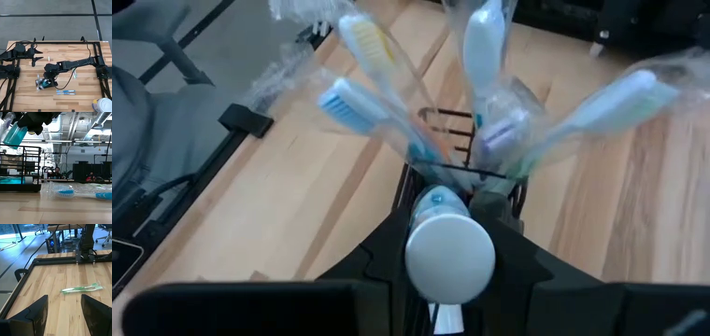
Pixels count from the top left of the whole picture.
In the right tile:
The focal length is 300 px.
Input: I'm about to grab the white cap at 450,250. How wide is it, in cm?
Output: The width across the white cap at 450,250 works out to 2.2 cm.
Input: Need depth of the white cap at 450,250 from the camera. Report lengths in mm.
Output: The depth of the white cap at 450,250 is 74 mm.
